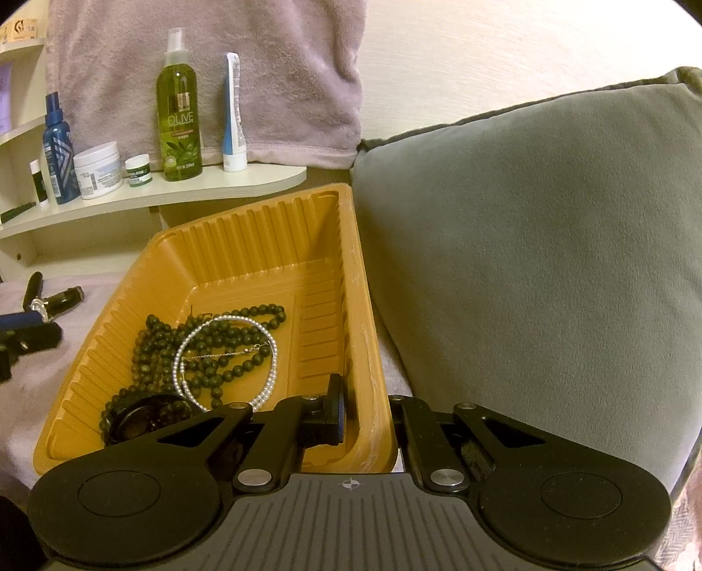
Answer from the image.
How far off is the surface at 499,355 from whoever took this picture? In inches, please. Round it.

7 in

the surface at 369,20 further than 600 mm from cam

no

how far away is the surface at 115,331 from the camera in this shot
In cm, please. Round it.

20 cm

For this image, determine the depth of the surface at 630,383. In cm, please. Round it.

12 cm

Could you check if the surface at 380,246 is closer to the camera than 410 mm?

yes

